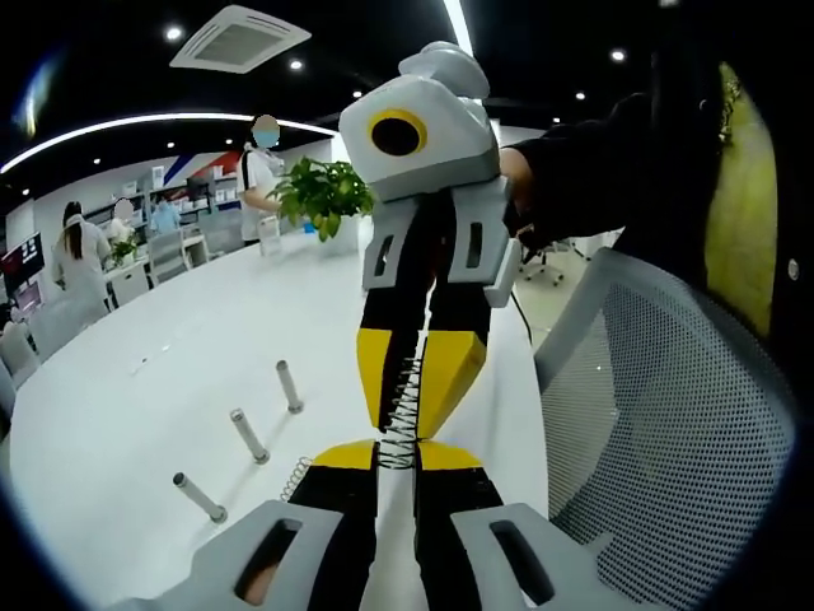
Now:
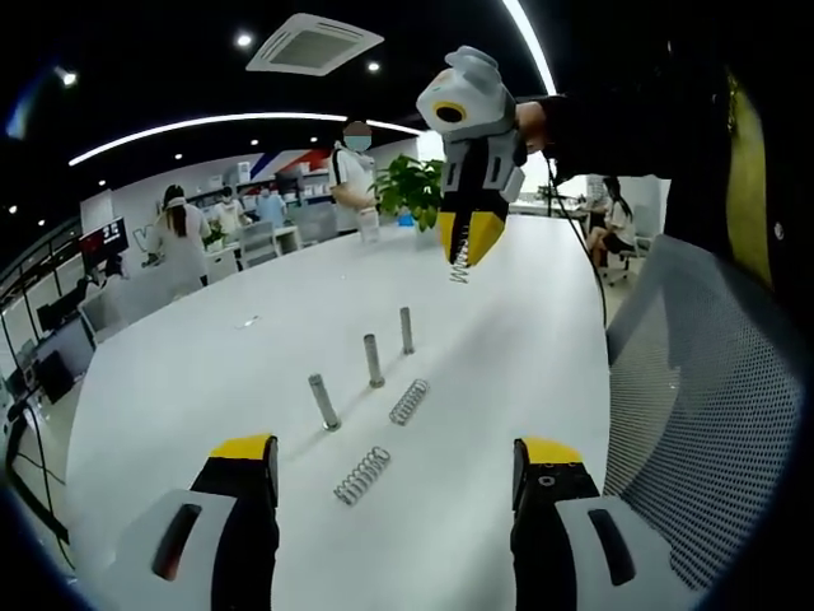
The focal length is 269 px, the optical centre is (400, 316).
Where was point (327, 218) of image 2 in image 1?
[238, 224]
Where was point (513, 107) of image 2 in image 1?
moved
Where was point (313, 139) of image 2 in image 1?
[228, 141]
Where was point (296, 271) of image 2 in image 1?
[192, 294]
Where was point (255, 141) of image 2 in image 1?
[171, 144]
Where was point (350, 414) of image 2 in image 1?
[238, 500]
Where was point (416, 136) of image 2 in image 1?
[330, 137]
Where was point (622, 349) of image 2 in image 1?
[555, 375]
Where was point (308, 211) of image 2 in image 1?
[218, 218]
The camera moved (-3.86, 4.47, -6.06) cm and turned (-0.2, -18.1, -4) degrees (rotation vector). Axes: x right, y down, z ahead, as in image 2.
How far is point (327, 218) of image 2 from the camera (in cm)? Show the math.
Match in image 1: (238, 224)
Lens distortion: too large to triangulate
Depth ≈ 303.0 cm
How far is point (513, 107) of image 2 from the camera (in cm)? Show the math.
Match in image 1: it moved, so can't triangulate
Depth ≈ 17.2 cm
